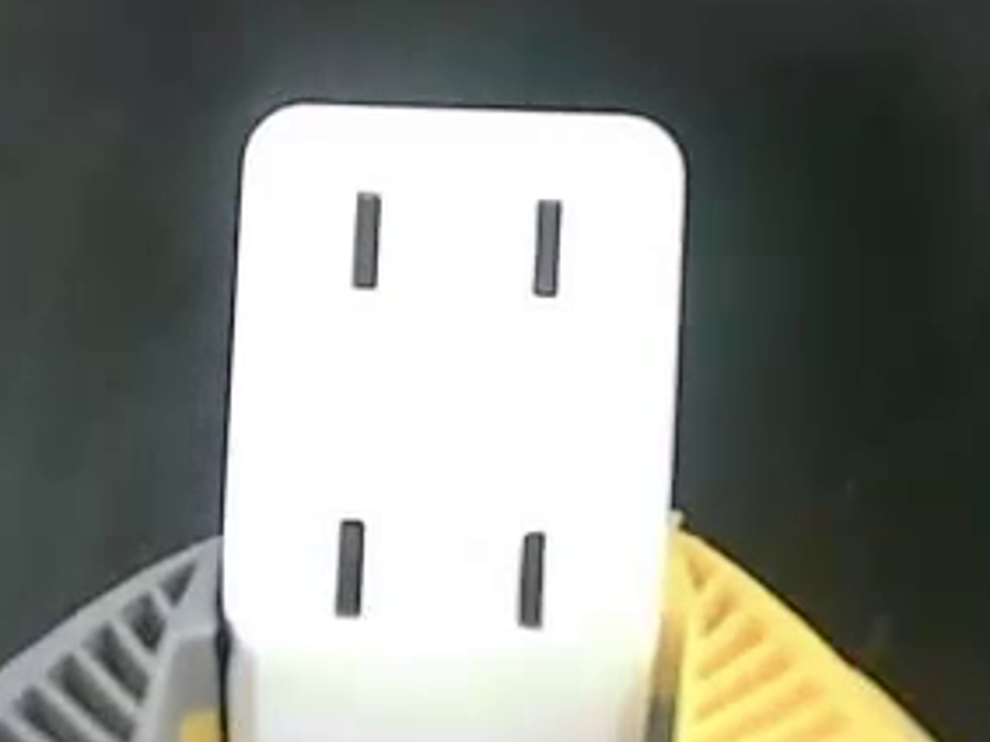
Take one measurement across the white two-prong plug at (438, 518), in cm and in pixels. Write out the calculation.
Physical span ~ 3.1 cm
Endpoints: (224, 508), (665, 530)
Span in the image = sqrt((665 - 224)**2 + (530 - 508)**2) = 442 px
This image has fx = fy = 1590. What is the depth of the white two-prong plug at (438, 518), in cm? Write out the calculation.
Distance = focal length * physical span / span in the image = 1590 * 3.1 / 442 = 11.2 cm
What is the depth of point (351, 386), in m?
0.112
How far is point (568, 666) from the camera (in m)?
0.110
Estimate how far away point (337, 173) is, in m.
0.111
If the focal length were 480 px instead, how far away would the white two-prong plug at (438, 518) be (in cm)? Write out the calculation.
Distance = focal length * physical span / span in the image = 480 * 3.1 / 442 = 3.4 cm
